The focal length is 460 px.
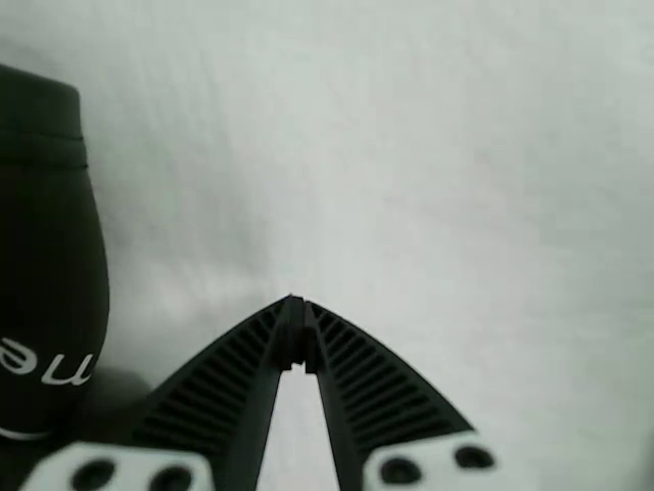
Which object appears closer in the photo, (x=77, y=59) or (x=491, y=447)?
(x=491, y=447)

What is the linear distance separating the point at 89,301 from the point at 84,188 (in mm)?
34

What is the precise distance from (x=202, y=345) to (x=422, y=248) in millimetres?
76

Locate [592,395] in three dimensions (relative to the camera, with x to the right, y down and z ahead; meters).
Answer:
(0.092, 0.051, 0.160)

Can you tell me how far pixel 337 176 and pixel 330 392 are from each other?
0.193ft

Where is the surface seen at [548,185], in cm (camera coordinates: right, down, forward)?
(6.2, -1.7, 12.9)

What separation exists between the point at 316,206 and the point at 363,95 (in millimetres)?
32

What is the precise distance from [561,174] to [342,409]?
0.09 meters

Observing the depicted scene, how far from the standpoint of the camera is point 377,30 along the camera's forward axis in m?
0.11

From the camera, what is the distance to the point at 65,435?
15.7 cm

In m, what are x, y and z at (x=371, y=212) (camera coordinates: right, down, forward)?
(0.013, -0.010, 0.131)

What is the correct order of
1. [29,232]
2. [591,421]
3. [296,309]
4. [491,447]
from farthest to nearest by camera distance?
1. [591,421]
2. [296,309]
3. [29,232]
4. [491,447]

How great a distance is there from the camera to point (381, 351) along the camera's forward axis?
0.10 meters

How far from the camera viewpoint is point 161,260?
13.7 cm

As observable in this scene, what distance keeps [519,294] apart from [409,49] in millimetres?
80

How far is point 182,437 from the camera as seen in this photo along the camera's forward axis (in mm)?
82

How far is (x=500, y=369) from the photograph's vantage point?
15.5 centimetres

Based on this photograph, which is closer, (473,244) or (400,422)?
(400,422)

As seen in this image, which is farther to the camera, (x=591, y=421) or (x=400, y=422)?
(x=591, y=421)

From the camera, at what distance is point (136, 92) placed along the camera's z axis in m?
0.12

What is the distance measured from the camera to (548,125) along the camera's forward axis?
0.401 ft

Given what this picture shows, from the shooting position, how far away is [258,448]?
3.92 inches

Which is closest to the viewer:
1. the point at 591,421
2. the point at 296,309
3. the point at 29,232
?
the point at 29,232
